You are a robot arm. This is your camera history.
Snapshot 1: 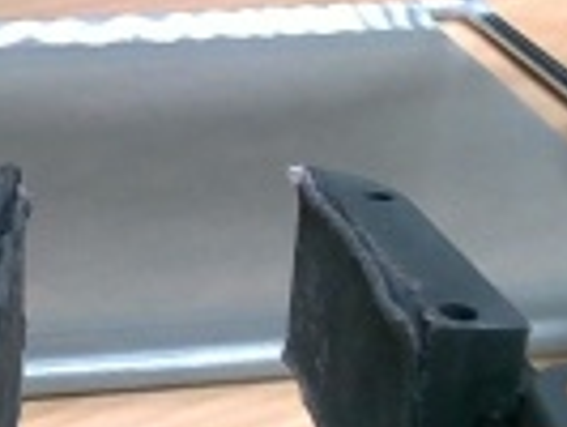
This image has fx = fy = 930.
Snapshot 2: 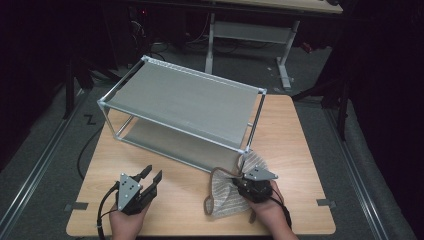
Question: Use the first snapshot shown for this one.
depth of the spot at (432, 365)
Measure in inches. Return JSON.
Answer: {"value_in": 3.1}

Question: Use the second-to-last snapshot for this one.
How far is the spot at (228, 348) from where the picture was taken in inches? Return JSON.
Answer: {"value_in": 10.7}

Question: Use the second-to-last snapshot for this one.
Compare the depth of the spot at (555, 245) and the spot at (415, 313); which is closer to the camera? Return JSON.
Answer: {"value": "spot at (415, 313)"}

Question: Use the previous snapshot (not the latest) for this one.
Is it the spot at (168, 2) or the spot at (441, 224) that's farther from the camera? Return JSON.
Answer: {"value": "spot at (168, 2)"}

